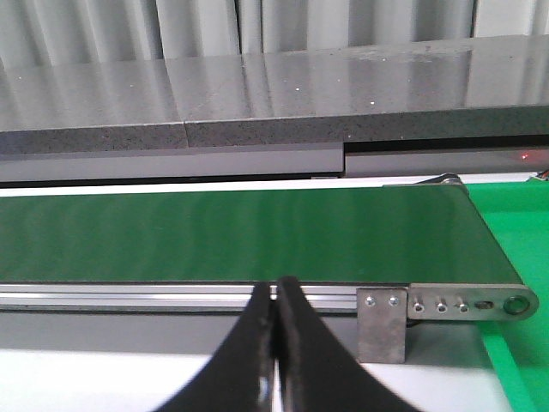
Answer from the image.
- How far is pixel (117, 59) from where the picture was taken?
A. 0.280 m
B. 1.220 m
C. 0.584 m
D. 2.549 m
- B
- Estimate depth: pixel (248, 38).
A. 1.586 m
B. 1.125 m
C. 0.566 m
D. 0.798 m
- B
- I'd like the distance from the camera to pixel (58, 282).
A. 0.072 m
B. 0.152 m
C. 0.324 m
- C
